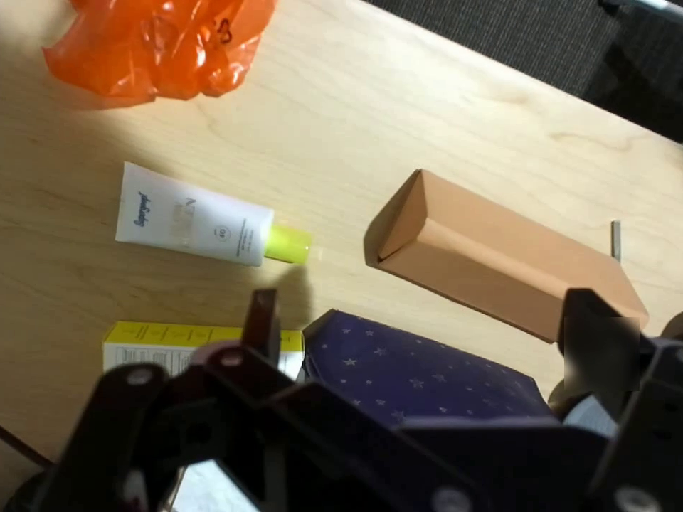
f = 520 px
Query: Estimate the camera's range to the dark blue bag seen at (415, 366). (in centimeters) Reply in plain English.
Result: The camera is separated from the dark blue bag seen at (415, 366) by 33.6 centimeters.
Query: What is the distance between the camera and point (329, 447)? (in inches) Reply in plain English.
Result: Point (329, 447) is at a depth of 3.2 inches.
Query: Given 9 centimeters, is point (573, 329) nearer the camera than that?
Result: no
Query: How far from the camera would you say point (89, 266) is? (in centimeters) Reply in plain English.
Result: Point (89, 266) is at a depth of 35.1 centimeters.
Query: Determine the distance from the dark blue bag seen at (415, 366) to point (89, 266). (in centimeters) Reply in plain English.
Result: The actual distance between the dark blue bag seen at (415, 366) and point (89, 266) is close to 22.9 centimeters.
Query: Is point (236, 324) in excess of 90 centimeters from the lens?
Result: no
